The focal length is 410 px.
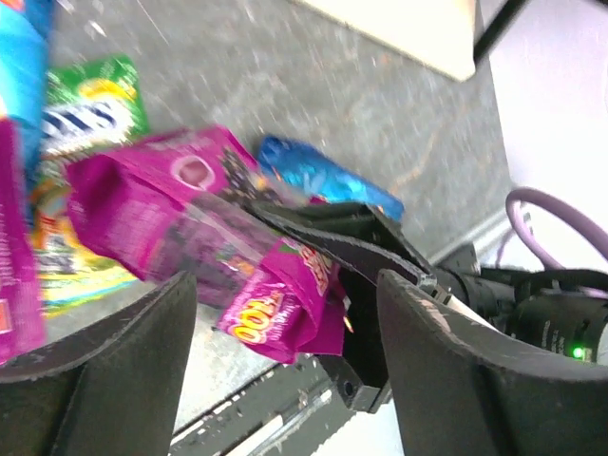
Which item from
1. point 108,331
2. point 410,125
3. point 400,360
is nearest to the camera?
point 108,331

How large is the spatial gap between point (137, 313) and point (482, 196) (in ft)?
2.121

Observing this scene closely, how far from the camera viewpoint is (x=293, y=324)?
0.224m

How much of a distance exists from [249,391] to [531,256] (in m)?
0.611

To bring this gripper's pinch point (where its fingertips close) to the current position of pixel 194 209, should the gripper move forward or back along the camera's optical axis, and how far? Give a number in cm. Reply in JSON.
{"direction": "forward", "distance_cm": 6.4}

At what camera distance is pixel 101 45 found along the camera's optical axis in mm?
308

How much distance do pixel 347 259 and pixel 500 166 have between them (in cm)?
56.3

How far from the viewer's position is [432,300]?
11.4 centimetres

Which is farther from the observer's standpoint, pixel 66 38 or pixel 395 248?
pixel 66 38

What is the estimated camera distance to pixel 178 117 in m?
0.347

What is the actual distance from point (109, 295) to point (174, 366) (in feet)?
0.743

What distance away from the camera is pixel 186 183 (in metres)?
0.233

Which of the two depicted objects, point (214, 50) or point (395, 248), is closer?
point (395, 248)

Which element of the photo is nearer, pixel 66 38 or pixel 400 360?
pixel 400 360

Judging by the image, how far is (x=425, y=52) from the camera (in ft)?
1.740

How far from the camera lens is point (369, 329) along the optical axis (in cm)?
24.8

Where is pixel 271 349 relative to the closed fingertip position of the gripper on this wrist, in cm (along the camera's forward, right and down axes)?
(8.4, -1.2, 5.0)

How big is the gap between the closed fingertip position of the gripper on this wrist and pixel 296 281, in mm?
68

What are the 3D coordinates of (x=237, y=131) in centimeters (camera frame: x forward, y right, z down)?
(38.4, -6.2, -9.0)

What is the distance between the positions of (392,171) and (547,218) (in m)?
0.388

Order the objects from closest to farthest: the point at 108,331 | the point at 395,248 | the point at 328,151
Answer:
the point at 108,331 → the point at 395,248 → the point at 328,151

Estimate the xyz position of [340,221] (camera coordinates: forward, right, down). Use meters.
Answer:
(0.258, 0.023, -0.004)

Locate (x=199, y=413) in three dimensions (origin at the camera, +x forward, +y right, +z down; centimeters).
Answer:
(36.4, -9.4, 16.7)

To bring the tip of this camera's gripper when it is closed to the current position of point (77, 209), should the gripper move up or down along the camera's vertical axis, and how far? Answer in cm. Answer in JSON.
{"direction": "up", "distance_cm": 2.9}

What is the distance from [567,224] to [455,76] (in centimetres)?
32.5

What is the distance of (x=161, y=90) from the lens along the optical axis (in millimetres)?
338

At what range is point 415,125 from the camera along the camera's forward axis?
54.8 centimetres
